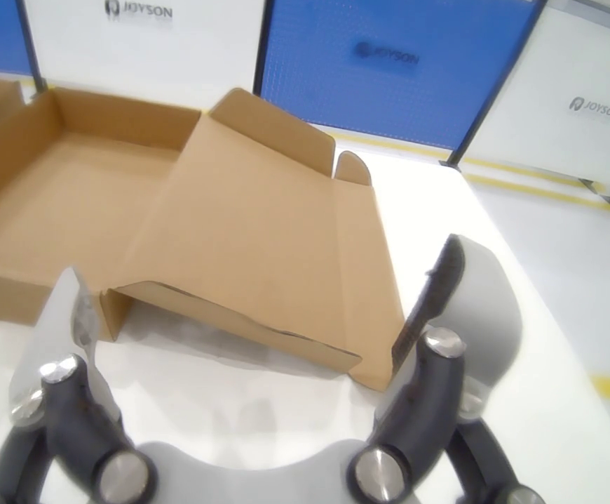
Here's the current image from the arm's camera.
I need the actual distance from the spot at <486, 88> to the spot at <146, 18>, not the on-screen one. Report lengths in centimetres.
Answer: Approximately 226 centimeters
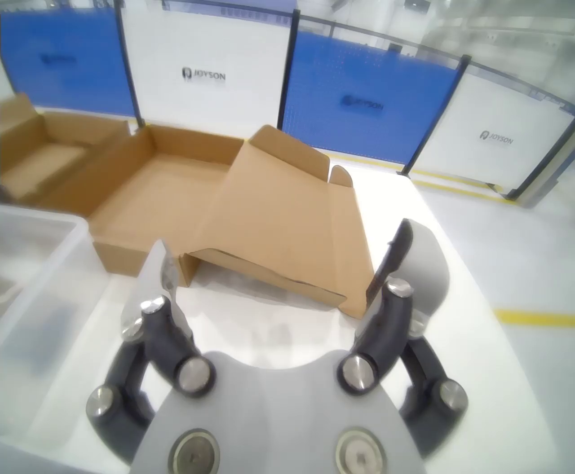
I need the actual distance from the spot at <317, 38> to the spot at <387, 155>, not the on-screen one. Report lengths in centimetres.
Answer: Approximately 139 centimeters
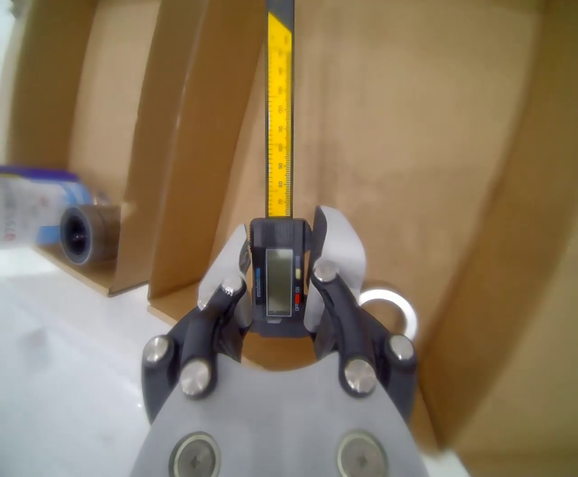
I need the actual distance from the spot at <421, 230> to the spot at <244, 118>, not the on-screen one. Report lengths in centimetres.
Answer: Approximately 17 centimeters
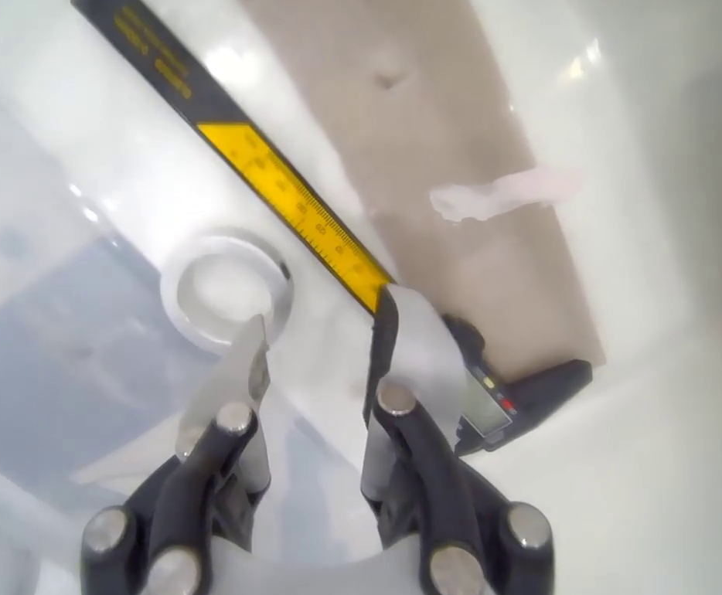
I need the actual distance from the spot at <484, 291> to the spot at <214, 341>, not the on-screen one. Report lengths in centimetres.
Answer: Approximately 11 centimeters
